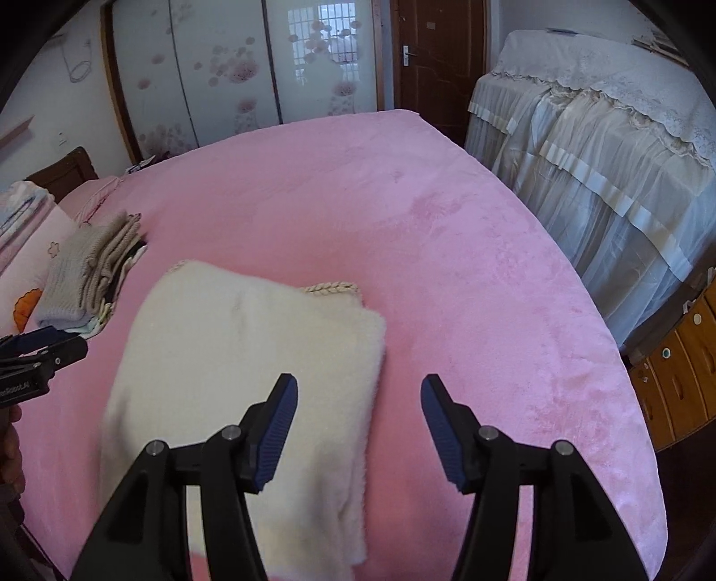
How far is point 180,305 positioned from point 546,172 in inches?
45.99

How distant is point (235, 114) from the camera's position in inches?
58.64

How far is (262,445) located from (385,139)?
0.902 m

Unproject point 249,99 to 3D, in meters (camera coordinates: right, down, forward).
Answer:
(-0.776, -1.489, 1.420)

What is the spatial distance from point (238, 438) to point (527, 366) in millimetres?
286

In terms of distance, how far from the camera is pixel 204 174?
2.489 feet

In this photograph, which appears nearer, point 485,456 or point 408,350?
point 485,456

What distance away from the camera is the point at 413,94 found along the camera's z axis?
1.937 m

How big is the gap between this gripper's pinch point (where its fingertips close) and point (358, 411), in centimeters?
8.1

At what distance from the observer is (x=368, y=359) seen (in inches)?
8.88

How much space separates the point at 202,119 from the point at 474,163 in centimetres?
202.0

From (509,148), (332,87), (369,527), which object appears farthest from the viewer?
(332,87)

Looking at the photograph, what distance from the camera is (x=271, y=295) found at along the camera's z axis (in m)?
0.280

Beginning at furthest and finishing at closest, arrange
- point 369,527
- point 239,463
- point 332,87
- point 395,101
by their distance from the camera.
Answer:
point 395,101 > point 332,87 > point 369,527 > point 239,463

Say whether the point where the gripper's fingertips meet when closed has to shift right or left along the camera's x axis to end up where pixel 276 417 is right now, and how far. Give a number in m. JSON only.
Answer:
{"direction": "left", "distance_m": 0.030}

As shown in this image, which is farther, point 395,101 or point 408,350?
point 395,101

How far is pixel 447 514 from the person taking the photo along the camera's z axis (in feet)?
0.570

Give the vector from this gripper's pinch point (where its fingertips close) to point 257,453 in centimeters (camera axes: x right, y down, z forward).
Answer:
(-3.1, 0.6, -6.1)

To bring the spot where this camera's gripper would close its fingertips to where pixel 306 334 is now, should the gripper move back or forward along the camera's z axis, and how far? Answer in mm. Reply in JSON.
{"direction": "forward", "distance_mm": 116}

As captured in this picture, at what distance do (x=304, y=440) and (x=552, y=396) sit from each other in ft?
0.819

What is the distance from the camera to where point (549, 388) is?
0.764 ft

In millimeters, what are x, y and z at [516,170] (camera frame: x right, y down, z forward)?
(704, -611, 957)

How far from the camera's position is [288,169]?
2.147 ft

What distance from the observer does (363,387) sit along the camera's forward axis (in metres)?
0.210

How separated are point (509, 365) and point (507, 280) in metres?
0.129

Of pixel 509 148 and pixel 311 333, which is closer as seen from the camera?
pixel 311 333

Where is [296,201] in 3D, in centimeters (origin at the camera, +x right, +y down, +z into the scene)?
(-12.4, -21.4, 51.2)
